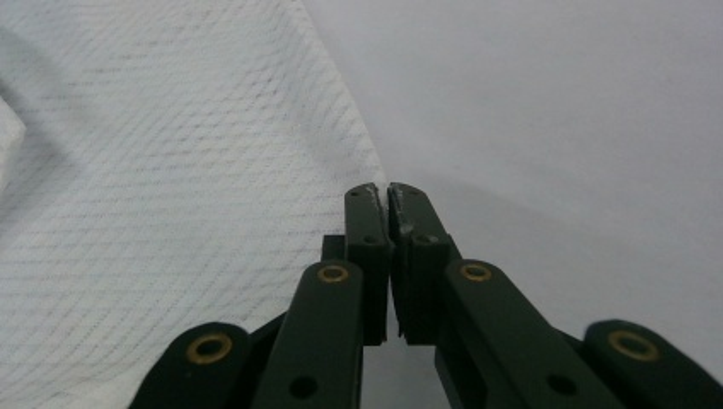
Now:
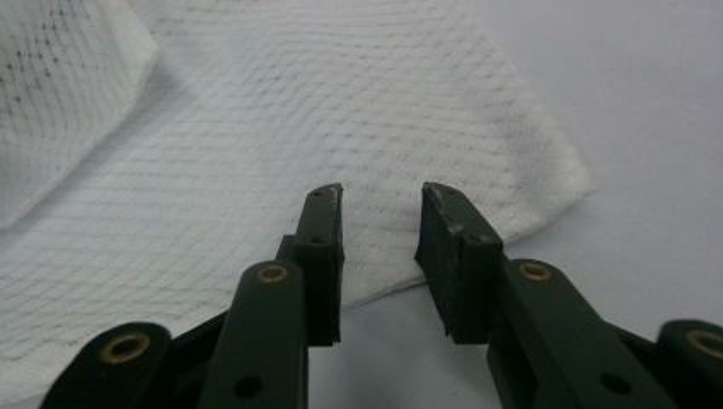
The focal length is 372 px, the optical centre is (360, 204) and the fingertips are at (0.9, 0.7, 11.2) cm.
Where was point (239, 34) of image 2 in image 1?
[132, 93]
